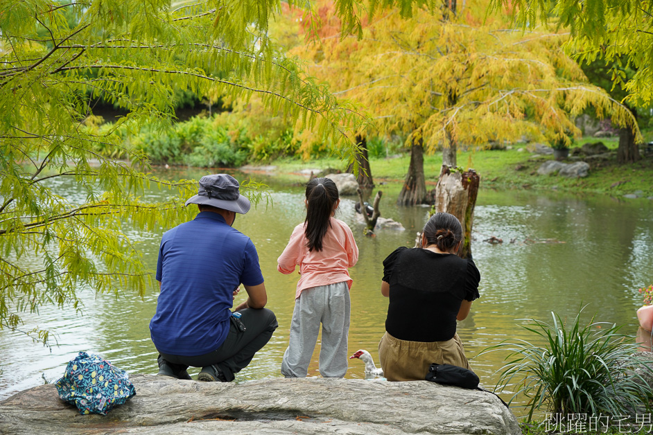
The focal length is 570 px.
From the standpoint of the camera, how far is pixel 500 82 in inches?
506

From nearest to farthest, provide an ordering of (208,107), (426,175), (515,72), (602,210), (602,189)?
1. (515,72)
2. (602,210)
3. (602,189)
4. (426,175)
5. (208,107)

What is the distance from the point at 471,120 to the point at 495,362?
827cm

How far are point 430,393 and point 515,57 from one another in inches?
449

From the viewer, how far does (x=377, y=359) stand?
17.3ft

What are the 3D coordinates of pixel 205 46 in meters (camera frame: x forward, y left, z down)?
(3.37, 0.71, -1.01)

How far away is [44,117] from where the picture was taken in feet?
10.5

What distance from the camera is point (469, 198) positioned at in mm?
8680

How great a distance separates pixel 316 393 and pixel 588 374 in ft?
5.81

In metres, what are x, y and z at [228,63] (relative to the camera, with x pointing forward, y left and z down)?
(3.05, 0.52, -0.82)

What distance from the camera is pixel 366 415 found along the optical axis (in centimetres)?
281

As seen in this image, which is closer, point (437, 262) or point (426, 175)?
point (437, 262)

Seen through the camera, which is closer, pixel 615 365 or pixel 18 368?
pixel 615 365

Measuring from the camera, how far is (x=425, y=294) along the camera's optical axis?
10.7 ft

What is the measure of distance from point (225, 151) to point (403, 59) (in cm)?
1691

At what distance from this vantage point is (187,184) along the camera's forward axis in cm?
422

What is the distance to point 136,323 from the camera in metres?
6.25

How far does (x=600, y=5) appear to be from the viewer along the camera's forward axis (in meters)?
2.82

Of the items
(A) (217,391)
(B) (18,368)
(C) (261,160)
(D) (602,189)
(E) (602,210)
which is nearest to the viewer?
(A) (217,391)

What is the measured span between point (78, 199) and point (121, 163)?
12714mm

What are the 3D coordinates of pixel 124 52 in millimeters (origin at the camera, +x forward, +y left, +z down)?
(3350, 1183, -968)

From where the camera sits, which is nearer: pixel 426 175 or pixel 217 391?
pixel 217 391

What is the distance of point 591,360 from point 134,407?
2780 mm
